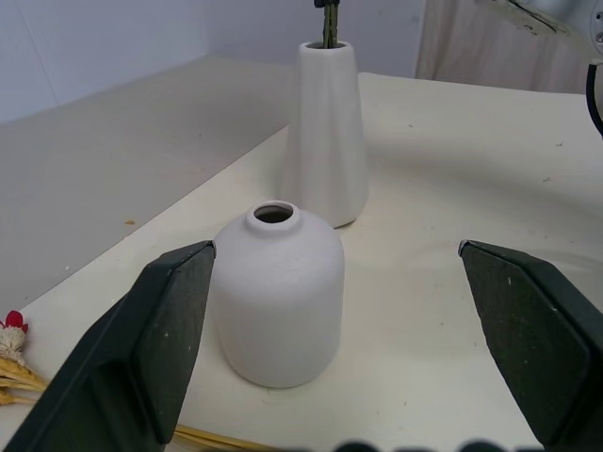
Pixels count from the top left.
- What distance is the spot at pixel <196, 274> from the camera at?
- 90 mm
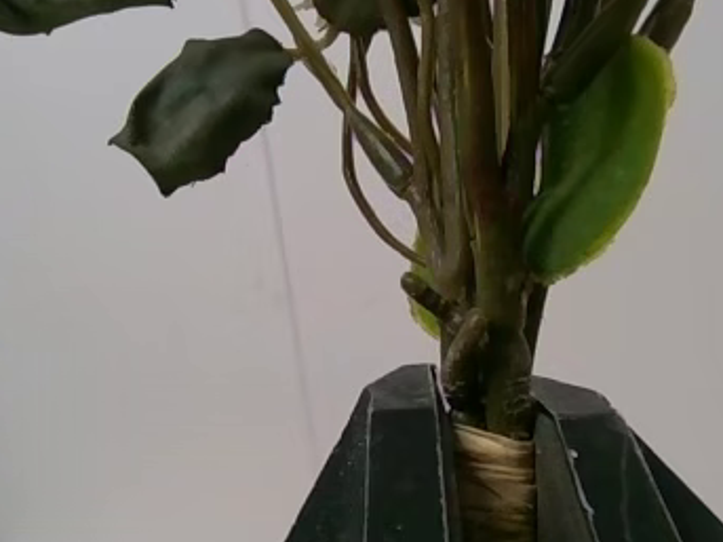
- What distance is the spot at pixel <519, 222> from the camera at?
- 90 mm
